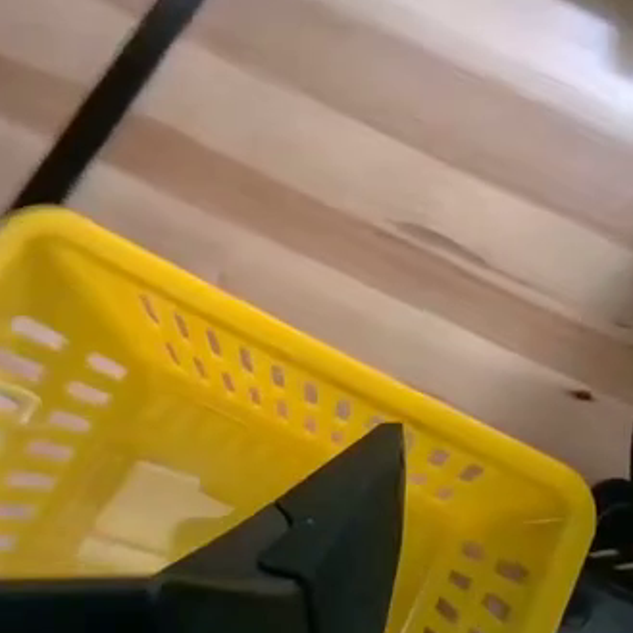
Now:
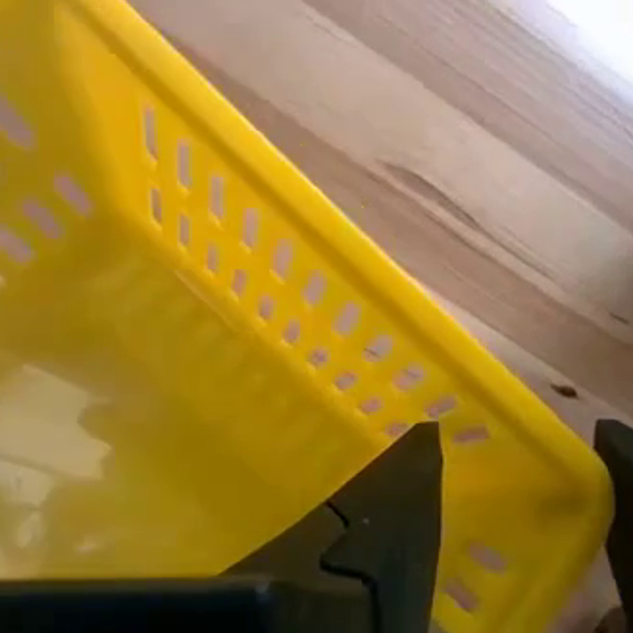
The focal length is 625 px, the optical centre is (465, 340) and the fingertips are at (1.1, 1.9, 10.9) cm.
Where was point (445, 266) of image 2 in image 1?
[463, 303]
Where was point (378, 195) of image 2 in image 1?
[396, 252]
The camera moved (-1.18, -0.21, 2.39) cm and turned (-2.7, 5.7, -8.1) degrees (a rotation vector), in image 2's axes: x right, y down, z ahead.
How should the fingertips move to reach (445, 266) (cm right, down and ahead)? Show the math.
Same point in image 1: (463, 303)
Lens distortion: small
With the camera's turn undone = (463, 303) rotated by (2.7, -5.7, 8.1) degrees = (408, 269)
Shift in x = 408 - 445 = -37 px
Pixels from centre = 408 - 465 = -57 px
Depth = (focal length * move right - pixels from centre * move ahead) / shift = (625 * (-1.18) - (-57) * 2.39) / (-37) = (-737.5 - (-136.23)) / (-37) = -601.27 / (-37) = 16.3 cm
Right of the camera = (x - centre x) * depth / focal length = (445 - 465) * 16.3 / 625 = -0.5 cm
Down from the camera = (y - centre y) * depth / focal length = (266 - 340) * 16.3 / 625 = -1.9 cm
From the fingertips = (right, down, depth) - fingertips = (-0.5, -1.9, 16.3) - (1.1, 1.9, 10.9) = (-1.6, -3.8, 5.4) cm
If I closed now, would that point be between the fingertips? no
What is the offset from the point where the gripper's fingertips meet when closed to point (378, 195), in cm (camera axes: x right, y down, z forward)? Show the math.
Same point in image 1: (396, 252)
Lens distortion: small
With the camera's turn undone = (396, 252) rotated by (2.7, -5.7, 8.1) degrees = (347, 207)
Shift in x = 347 - 378 = -31 px
Pixels from centre = 347 - 465 = -118 px
Depth = (focal length * move right - pixels from centre * move ahead) / shift = (625 * (-1.18) - (-118) * 2.39) / (-31) = (-737.5 - (-282.02)) / (-31) = -455.48 / (-31) = 14.7 cm
Right of the camera = (x - centre x) * depth / focal length = (378 - 465) * 14.7 / 625 = -2.0 cm
Down from the camera = (y - centre y) * depth / focal length = (195 - 340) * 14.7 / 625 = -3.4 cm
From the fingertips = (right, down, depth) - fingertips = (-2.0, -3.4, 14.7) - (1.1, 1.9, 10.9) = (-3.1, -5.3, 3.8) cm
If I closed now, would that point be between the fingertips? no
